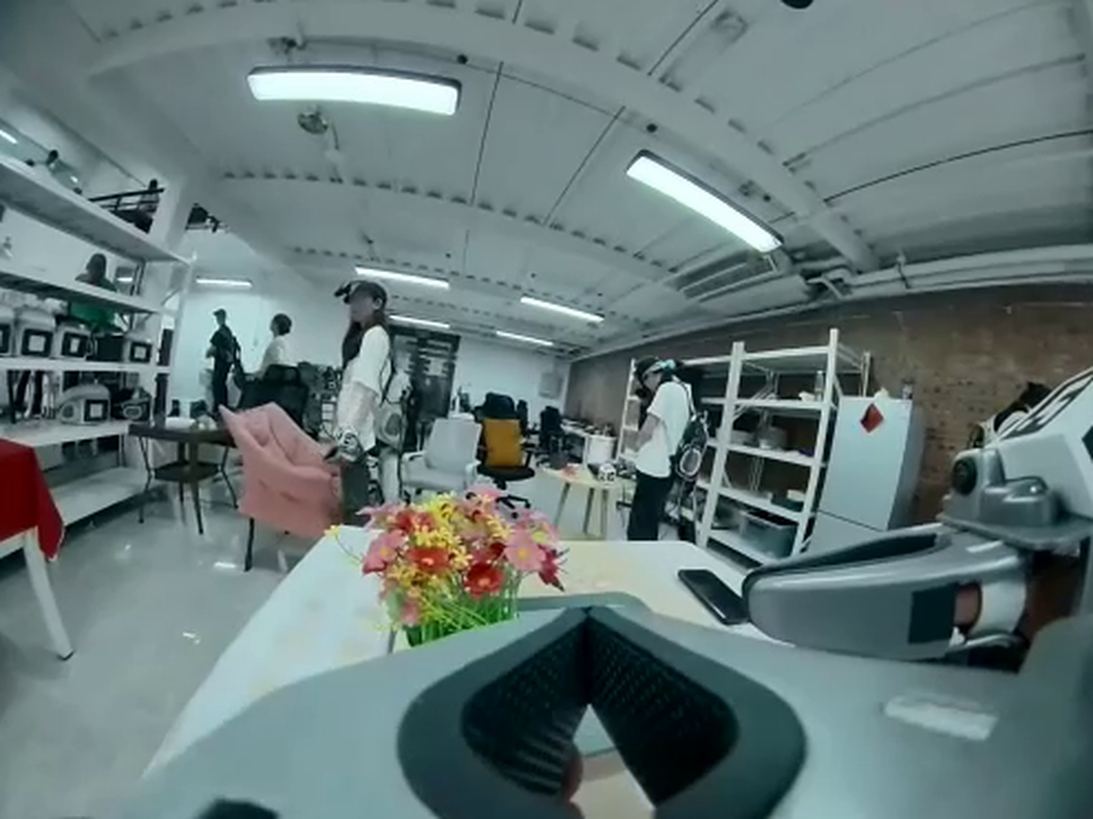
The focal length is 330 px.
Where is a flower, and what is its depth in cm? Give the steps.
Pixel: (453, 555)
Opposite edges: (379, 581), (550, 534)
Size in pixels = √((550 − 379)² + (581 − 534)²) = 177 px
Physical size ≈ 12.5 cm
Distance = focal length × physical size ÷ size in pixels = 330 × 12.5 ÷ 177 = 23.3 cm
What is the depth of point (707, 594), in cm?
52.3
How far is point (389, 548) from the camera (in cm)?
20.1
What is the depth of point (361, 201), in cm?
249.1
